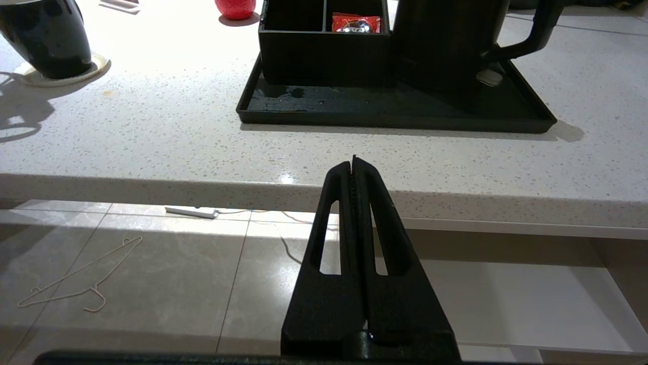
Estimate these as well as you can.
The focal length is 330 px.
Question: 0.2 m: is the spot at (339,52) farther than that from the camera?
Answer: yes

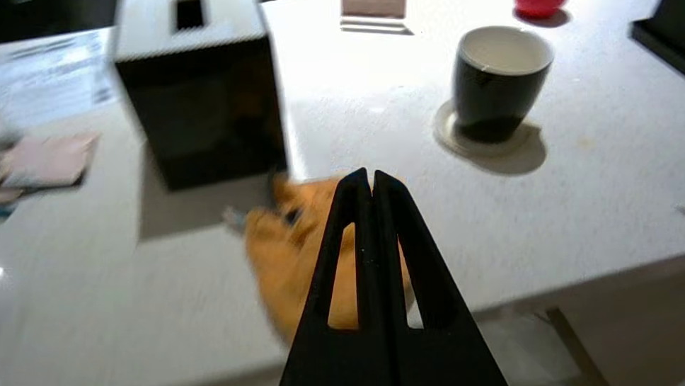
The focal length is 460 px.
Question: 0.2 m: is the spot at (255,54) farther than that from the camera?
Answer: yes

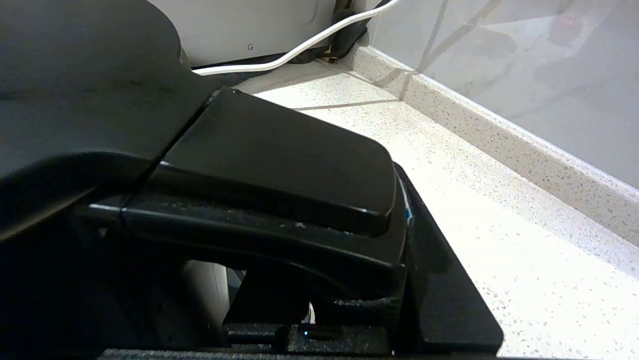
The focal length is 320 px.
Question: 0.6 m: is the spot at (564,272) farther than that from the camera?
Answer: no

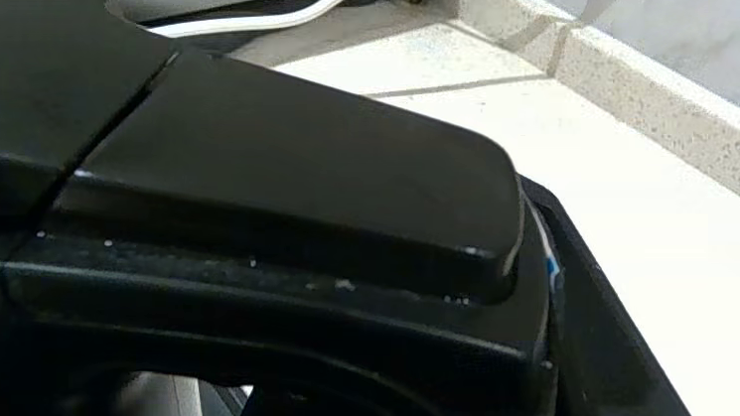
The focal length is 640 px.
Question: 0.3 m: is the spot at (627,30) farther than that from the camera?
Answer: yes

